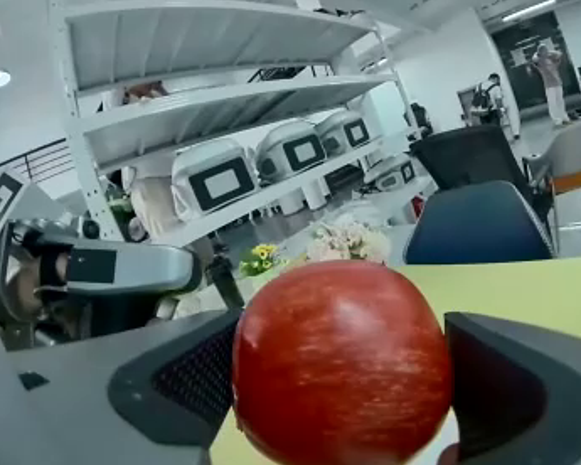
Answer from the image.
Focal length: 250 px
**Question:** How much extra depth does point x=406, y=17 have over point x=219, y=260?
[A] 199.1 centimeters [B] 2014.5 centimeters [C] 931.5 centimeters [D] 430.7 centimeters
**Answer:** [A] 199.1 centimeters

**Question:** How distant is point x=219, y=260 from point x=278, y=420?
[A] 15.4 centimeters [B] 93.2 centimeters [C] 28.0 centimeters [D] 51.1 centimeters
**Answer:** [B] 93.2 centimeters

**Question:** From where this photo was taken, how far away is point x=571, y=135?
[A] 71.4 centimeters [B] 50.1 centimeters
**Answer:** [A] 71.4 centimeters

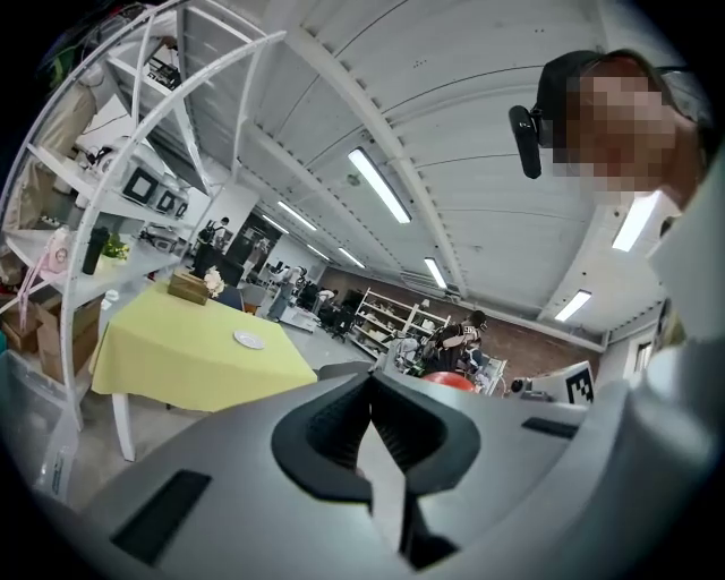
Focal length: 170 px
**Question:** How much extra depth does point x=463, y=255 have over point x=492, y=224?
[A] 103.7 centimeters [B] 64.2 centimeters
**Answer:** [A] 103.7 centimeters

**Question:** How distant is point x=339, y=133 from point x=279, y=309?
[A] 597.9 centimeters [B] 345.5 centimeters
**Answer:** [B] 345.5 centimeters

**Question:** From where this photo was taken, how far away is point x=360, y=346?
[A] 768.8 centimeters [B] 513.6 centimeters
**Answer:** [B] 513.6 centimeters

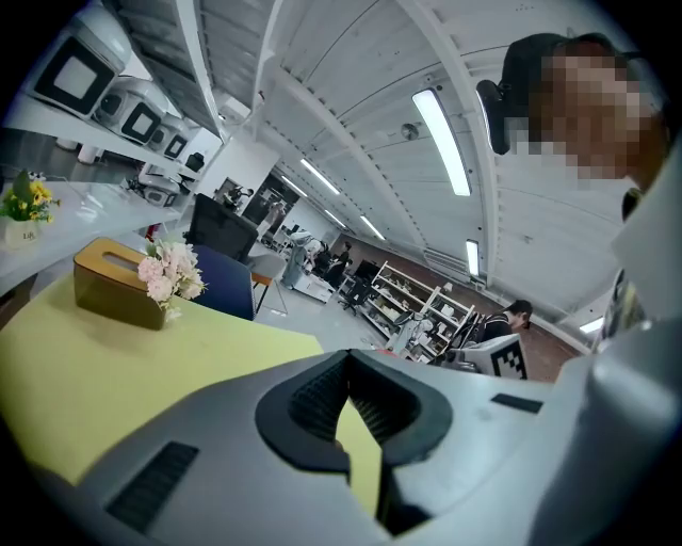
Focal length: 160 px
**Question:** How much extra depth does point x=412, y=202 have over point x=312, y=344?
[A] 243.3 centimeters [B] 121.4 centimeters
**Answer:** [A] 243.3 centimeters

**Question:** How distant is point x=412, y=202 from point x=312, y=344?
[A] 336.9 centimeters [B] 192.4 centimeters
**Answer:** [A] 336.9 centimeters

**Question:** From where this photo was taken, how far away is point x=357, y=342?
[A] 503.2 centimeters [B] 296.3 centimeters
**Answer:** [B] 296.3 centimeters

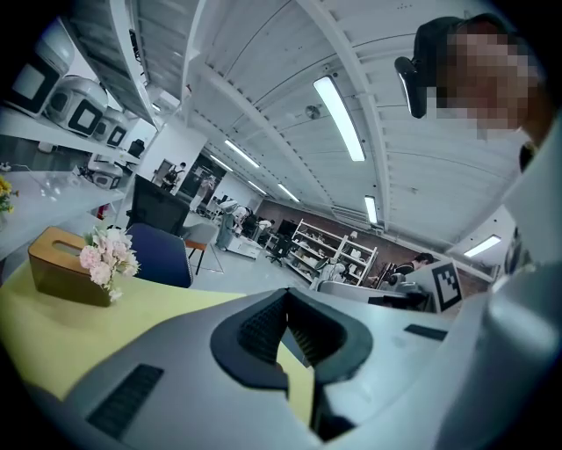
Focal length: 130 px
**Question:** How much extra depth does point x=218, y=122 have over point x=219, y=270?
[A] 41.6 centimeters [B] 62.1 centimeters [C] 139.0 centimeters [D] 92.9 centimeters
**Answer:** [D] 92.9 centimeters

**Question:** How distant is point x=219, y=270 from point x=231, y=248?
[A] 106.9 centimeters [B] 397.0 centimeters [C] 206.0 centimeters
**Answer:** [A] 106.9 centimeters

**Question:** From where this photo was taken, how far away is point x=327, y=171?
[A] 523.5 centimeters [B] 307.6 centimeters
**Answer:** [B] 307.6 centimeters

